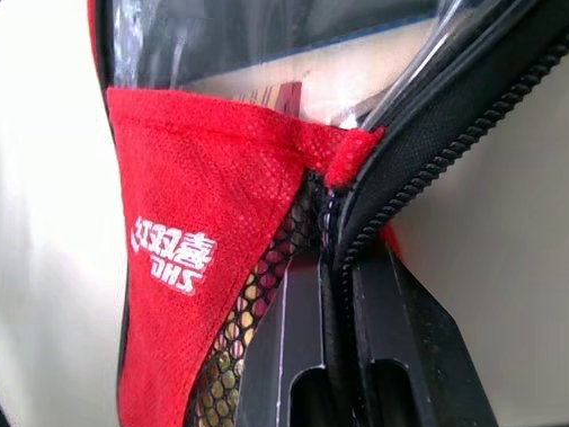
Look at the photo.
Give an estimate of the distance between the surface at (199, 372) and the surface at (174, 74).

Roughly 8.6 centimetres in a straight line.

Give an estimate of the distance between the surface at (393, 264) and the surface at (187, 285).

Roughly 6.1 centimetres in a straight line.

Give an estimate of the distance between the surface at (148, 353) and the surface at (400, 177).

Roughly 9.8 centimetres in a straight line.

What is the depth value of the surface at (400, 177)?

Depth: 7.4 centimetres.

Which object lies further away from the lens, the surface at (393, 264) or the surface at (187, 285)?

Looks like the surface at (187, 285).

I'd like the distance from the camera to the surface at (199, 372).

Close to 11.6 centimetres.

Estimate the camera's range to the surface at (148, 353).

About 13.4 centimetres.

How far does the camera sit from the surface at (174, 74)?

The depth is 13.5 centimetres.

